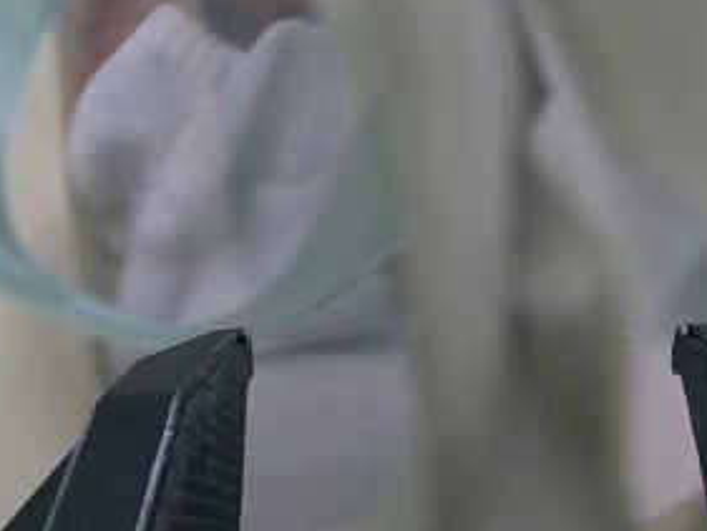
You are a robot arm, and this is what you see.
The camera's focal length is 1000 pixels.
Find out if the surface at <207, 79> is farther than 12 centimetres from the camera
yes

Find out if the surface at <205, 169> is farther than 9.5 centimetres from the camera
yes

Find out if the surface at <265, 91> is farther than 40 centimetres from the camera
no

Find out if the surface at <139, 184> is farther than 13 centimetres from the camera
yes

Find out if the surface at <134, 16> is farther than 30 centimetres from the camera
no

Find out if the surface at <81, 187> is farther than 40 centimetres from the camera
no

